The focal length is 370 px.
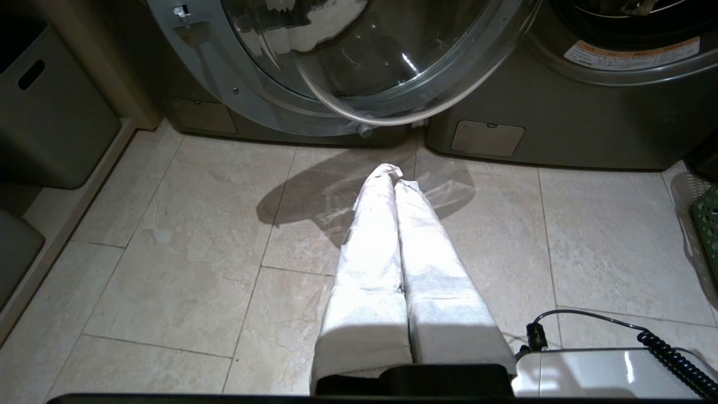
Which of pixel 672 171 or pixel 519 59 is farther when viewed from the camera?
pixel 672 171

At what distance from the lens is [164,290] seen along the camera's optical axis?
840mm

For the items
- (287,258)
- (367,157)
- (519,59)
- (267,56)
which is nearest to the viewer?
(267,56)

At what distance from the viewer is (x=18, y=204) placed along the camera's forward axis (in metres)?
0.91

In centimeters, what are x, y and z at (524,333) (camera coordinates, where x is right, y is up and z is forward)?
(35.8, -27.2, 77.6)

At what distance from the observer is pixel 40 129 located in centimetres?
77.3

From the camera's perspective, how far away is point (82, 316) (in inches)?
31.98

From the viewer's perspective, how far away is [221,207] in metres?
0.95

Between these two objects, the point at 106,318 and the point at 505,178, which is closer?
the point at 106,318

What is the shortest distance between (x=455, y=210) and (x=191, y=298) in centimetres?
67.5

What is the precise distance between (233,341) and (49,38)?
2.472ft

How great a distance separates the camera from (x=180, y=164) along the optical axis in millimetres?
1029

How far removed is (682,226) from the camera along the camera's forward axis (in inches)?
35.48

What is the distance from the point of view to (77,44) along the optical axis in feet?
2.66

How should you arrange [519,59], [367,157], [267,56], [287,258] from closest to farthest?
[267,56] → [519,59] → [287,258] → [367,157]

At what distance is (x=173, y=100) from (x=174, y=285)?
478 mm

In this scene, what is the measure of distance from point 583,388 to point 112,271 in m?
0.97

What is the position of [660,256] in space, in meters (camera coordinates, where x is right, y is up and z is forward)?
(0.729, -0.119, 0.862)

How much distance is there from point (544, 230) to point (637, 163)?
332 mm

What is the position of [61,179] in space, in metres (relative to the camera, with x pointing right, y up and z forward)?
(-0.717, 0.066, 0.871)

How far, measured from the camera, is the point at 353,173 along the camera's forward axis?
1009 millimetres

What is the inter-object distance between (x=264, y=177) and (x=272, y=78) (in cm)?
54.7

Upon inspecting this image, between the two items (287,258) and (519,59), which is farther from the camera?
(287,258)
